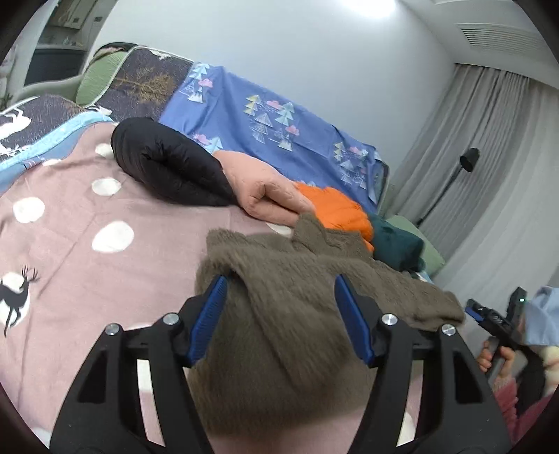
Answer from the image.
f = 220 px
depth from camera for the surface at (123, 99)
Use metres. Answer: 0.774 m.
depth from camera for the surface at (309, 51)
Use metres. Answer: 1.043 m.
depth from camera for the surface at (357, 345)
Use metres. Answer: 0.072 m.
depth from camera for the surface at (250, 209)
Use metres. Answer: 0.438 m.
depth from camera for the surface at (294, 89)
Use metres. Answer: 1.149 m.
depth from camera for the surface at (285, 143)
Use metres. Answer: 1.147 m.
